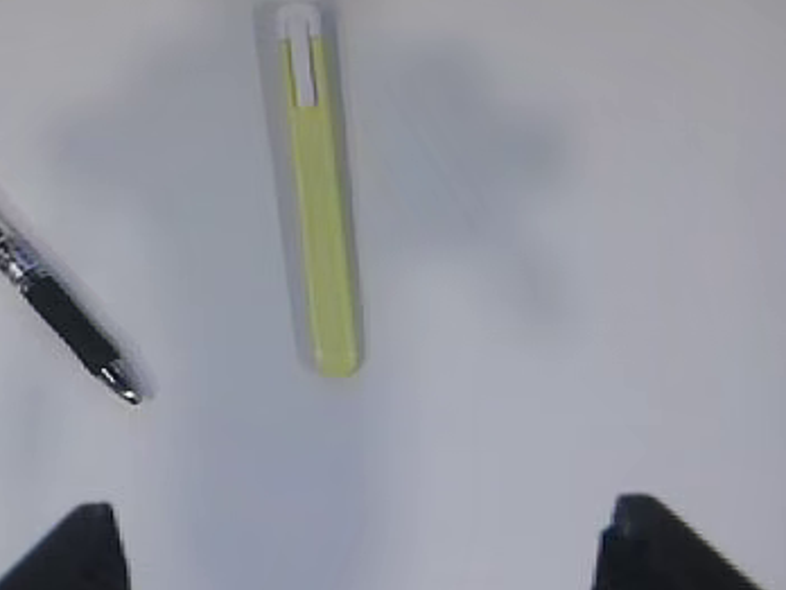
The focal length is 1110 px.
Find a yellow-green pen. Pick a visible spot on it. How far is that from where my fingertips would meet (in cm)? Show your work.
Where the fingertips would meet: pixel (352, 530), depth ≈ 12.1 cm
Yellow-green pen: pixel (317, 150), depth ≈ 37.5 cm
Ahead = object depth − fingertip depth = 37.5 − 12.1 = 25.4 cm
Right of the fingertips ≈ -1.4 cm
Down from the fingertips ≈ -7.5 cm
Total distance = √(ahead² + right² + down²) = √(25.4² + (-1.4)² + (-7.5)²) = 26.5 cm
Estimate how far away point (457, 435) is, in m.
0.38
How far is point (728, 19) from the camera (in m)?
0.38
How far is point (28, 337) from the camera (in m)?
0.39
